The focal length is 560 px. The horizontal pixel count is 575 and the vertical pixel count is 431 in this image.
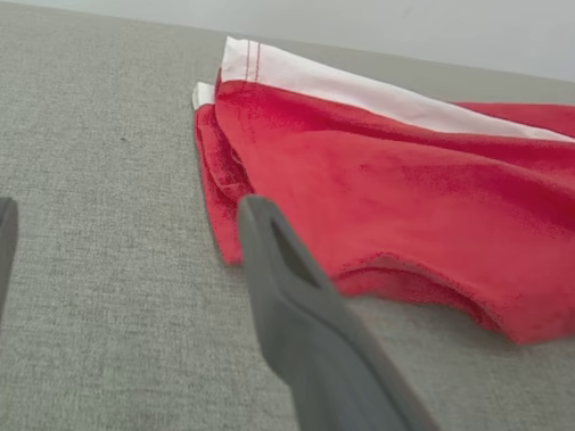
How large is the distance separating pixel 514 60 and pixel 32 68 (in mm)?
555

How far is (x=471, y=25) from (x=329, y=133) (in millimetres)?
433

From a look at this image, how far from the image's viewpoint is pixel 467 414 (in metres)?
0.200

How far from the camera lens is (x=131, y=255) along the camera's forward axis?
19.8 cm

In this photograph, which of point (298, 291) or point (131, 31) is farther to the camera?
point (131, 31)

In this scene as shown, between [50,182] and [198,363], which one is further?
[50,182]

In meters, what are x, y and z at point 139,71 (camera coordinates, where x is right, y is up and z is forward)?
(-0.081, 0.082, 0.302)

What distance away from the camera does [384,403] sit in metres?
0.073

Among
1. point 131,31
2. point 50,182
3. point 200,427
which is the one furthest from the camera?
point 131,31

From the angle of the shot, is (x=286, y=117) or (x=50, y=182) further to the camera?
(x=286, y=117)

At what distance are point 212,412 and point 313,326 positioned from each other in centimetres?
10.0

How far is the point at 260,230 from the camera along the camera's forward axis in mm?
98

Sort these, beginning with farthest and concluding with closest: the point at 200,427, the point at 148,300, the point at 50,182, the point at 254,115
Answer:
the point at 254,115 > the point at 50,182 > the point at 148,300 > the point at 200,427

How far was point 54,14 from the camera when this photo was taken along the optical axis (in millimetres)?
348

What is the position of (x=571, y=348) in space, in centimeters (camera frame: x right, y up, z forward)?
(9.7, -4.6, 23.6)

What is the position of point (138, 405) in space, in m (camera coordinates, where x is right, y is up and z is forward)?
(-0.043, -0.056, 0.163)

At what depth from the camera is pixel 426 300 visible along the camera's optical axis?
0.231 metres

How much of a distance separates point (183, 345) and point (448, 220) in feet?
0.417

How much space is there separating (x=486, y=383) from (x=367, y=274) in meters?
0.049

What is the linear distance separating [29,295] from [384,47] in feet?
1.751

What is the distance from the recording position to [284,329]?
86 millimetres

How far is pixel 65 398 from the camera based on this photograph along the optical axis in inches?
6.15

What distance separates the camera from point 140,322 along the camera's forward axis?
0.181 meters
